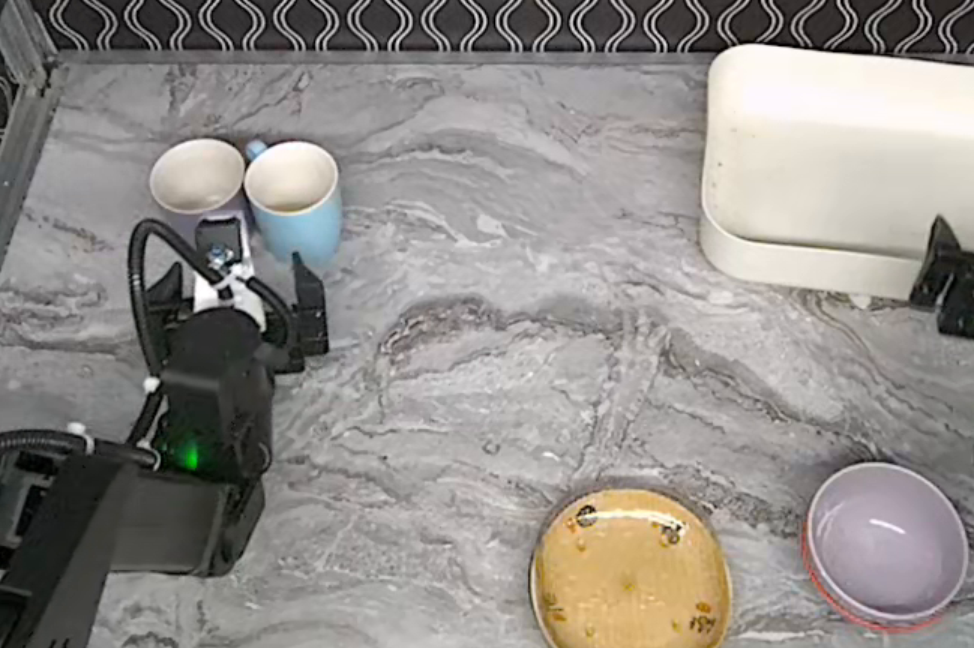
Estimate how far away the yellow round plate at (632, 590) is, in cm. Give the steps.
True size ≈ 15.2 cm
Endpoints: (546, 644), (717, 537)
Size in pixels = √((717 − 546)² + (644 − 537)²) = 202 px
Focal length ≈ 1120 px
Distance from the camera = focal length × true size / size in pixels = 1120 × 15.2 / 202 = 84.3 cm
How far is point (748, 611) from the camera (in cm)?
86.0
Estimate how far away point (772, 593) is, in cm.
87.0
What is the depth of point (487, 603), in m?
0.867
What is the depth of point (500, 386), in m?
0.978
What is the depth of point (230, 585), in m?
0.871
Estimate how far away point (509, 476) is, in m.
0.931
